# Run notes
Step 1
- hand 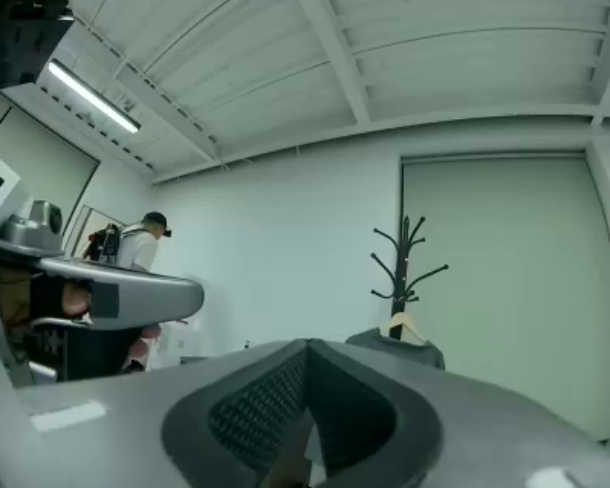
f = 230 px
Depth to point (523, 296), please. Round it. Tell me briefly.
The distance from the camera to point (523, 296) is 1.1 meters.

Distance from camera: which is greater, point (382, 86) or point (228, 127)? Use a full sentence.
Of point (382, 86) and point (228, 127), the camera is farther from point (228, 127).

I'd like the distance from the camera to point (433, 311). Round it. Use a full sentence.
The estimated depth of point (433, 311) from the camera is 1.3 meters.

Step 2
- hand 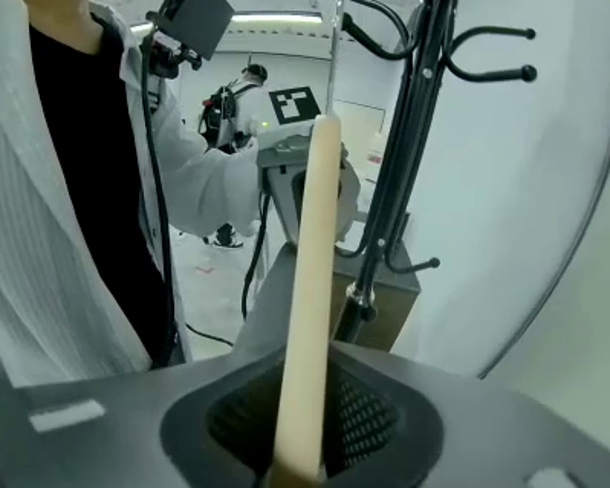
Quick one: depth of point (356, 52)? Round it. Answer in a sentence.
The distance between the camera and point (356, 52) comes out to 3.3 meters.

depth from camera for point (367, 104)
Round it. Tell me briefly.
The camera is separated from point (367, 104) by 3.5 meters.

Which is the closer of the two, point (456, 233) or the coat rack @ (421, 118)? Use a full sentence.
Weighing point (456, 233) against the coat rack @ (421, 118) for camera distance, the nearer is the coat rack @ (421, 118).

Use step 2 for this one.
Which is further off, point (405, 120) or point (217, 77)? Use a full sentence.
Between point (405, 120) and point (217, 77), the one lying at greater depth is point (217, 77).

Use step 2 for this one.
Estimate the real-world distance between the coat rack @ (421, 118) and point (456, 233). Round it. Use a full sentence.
In the real scene, the coat rack @ (421, 118) and point (456, 233) are separated by 0.6 meters, point to point.

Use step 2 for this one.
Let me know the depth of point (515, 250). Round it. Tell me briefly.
Looking through the camera, point (515, 250) is about 0.4 meters away.

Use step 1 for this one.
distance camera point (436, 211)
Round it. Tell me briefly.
The range from the camera to point (436, 211) is 1.5 meters.

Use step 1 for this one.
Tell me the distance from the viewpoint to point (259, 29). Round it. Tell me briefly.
Measured from the camera, point (259, 29) is 1.3 meters away.

